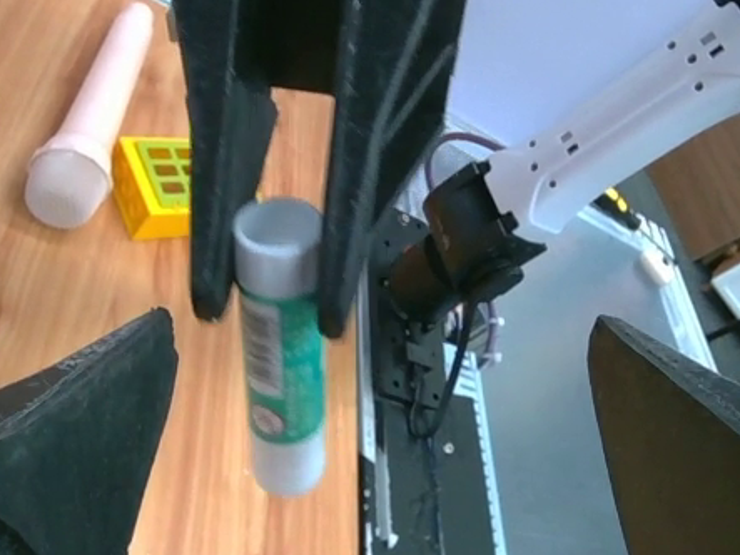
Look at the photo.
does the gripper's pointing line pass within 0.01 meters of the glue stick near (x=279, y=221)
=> no
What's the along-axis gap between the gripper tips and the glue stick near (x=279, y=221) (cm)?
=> 1.7
